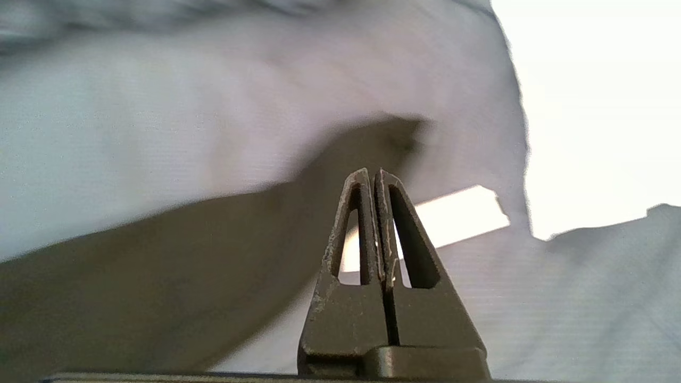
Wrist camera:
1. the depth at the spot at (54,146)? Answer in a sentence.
Looking through the camera, the spot at (54,146) is about 50.5 cm away.
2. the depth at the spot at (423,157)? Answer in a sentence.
Looking through the camera, the spot at (423,157) is about 46.3 cm away.
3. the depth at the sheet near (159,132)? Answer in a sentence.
Looking through the camera, the sheet near (159,132) is about 50.7 cm away.
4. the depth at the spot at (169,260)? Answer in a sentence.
Looking through the camera, the spot at (169,260) is about 39.3 cm away.
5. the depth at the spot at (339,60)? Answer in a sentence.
Looking through the camera, the spot at (339,60) is about 55.8 cm away.
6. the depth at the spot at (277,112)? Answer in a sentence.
Looking through the camera, the spot at (277,112) is about 51.3 cm away.
